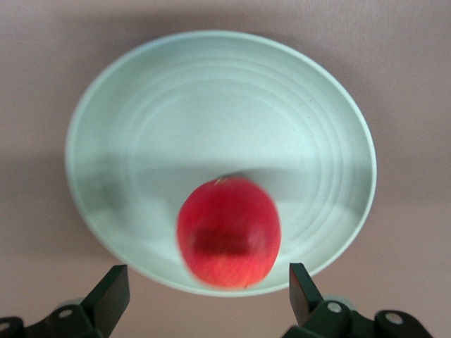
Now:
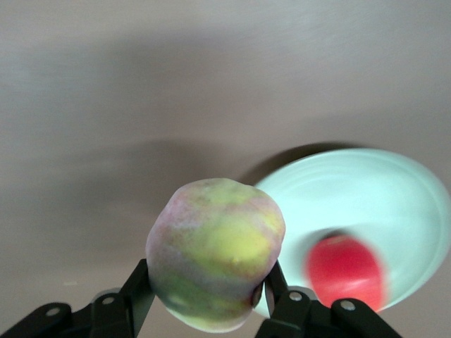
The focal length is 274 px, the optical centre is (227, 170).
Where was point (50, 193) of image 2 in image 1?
out of view
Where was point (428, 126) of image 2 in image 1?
[372, 16]
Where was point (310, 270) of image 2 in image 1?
[181, 213]
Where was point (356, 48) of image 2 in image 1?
out of view
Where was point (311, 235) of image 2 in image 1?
[202, 173]
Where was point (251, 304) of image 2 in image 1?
on the gripper
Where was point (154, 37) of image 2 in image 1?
out of view
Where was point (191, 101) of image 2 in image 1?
out of view
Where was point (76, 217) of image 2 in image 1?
out of view
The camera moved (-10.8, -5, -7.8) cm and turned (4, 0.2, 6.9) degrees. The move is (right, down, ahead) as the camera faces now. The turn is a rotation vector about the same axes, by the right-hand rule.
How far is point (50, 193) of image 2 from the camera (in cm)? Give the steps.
Match in image 1: out of view, so can't triangulate
Estimated depth ≈ 28.0 cm
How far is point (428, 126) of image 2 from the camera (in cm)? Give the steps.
Match in image 1: (372, 16)
Lens distortion: small
Without the rotation = (372, 16) rotated by (-4, -0.2, -6.9) degrees = (348, 25)
Disparity in y = 25 − 126 = -101 px
Pixels from centre = 25 − 170 = -145 px
Depth = (focal length × move down − pixels from centre × move ahead) ÷ disparity = (274 × (-5) − (-145) × (-7.8)) ÷ (-101) = (-1370 − 1131) ÷ (-101) = -2501 ÷ (-101) = 24.8 cm
